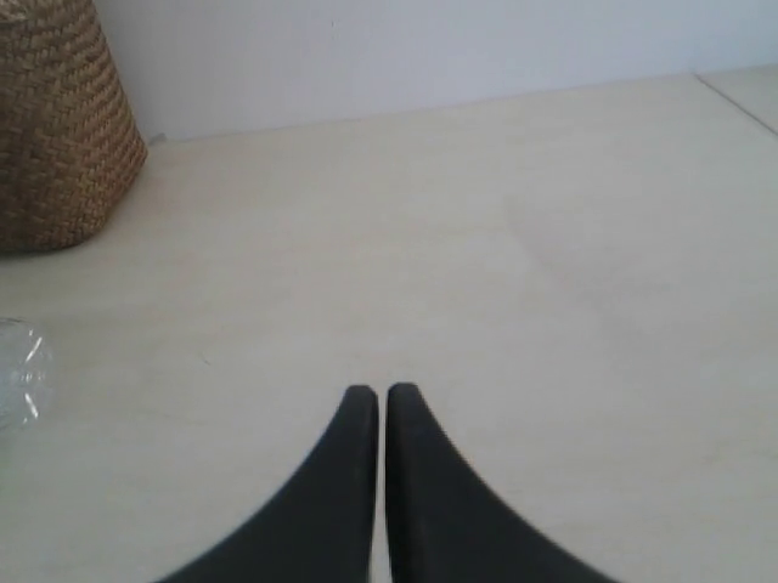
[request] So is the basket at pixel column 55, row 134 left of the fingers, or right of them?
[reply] left
